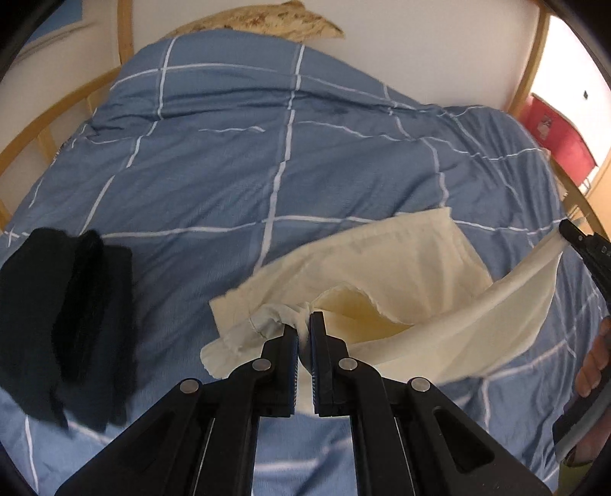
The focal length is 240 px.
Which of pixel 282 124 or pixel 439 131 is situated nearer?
pixel 282 124

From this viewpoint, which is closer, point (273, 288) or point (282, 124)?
point (273, 288)

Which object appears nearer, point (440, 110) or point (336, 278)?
point (336, 278)

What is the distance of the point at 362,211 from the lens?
33.1 centimetres

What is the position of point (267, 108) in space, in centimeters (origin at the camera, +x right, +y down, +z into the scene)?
(-8.4, -35.6, 47.0)

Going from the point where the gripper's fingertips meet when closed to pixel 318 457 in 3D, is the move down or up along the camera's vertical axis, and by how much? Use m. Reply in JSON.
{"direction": "down", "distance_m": 0.156}

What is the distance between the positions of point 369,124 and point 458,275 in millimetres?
426

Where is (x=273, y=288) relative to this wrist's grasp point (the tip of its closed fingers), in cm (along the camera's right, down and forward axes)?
(-3.1, -0.4, 12.3)

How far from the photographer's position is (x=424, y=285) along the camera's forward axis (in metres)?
0.283

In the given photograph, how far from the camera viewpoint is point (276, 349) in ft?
0.287

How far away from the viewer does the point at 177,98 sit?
0.413 metres

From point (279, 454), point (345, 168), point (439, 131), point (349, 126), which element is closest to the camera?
point (279, 454)

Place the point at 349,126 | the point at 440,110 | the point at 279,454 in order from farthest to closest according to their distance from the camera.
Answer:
the point at 440,110
the point at 349,126
the point at 279,454

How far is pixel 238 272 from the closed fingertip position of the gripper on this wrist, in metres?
0.149

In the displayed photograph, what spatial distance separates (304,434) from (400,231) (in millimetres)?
288

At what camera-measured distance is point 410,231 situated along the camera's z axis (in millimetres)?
326

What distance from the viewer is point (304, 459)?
6.51 inches

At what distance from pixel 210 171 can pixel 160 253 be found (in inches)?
6.04

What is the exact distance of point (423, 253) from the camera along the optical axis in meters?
0.308

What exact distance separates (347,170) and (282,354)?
1.069ft

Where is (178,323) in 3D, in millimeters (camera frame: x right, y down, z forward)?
(-135, 69, 224)

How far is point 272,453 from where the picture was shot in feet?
0.546

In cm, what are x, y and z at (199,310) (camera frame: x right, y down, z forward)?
(-11.2, 5.6, 23.5)

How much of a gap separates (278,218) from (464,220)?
1.172 feet

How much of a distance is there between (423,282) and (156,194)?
0.410 metres

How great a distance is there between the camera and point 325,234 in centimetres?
29.7

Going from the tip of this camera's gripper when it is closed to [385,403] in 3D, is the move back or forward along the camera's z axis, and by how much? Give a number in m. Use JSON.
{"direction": "back", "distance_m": 0.077}
